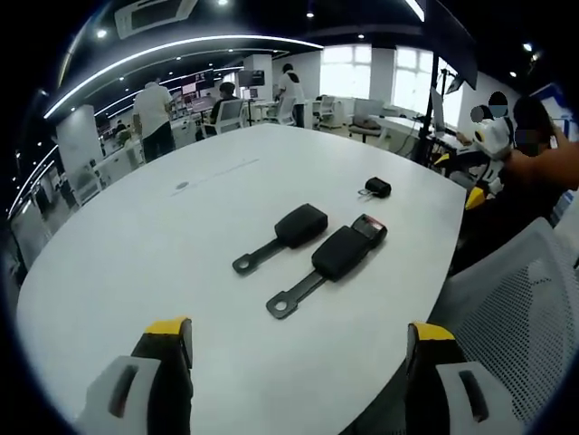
Guess how far point 391,91 is from the lens. Tell me briefly.
=> That's 3.180 m.
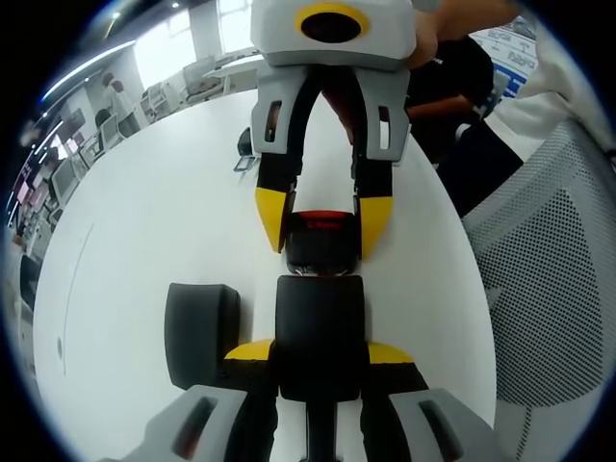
Guess how far point 320,245 is from the lens. Tell me briefly.
=> That's 0.133 m.
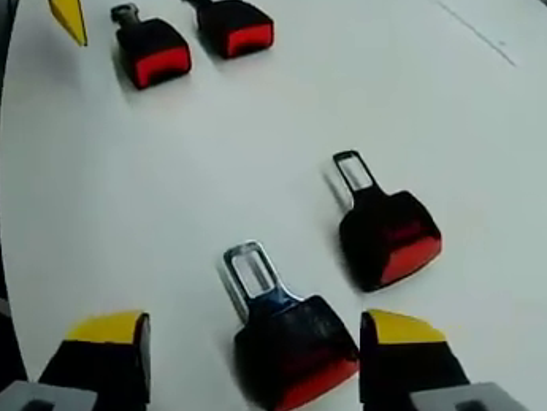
Guess how far point 374,173 is from the lens. Tell me briefly.
=> That's 0.234 m.
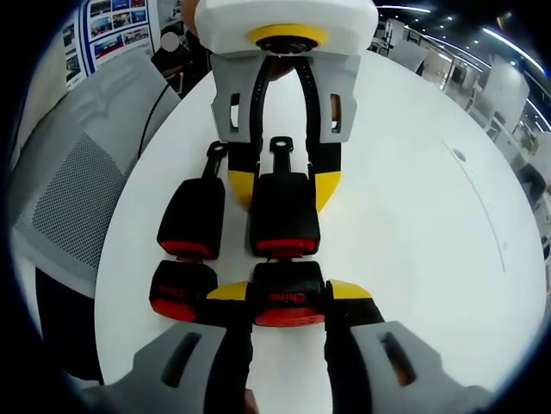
Guess how far point 267,252 is from the lens. Tell me briefly.
=> That's 0.132 m.
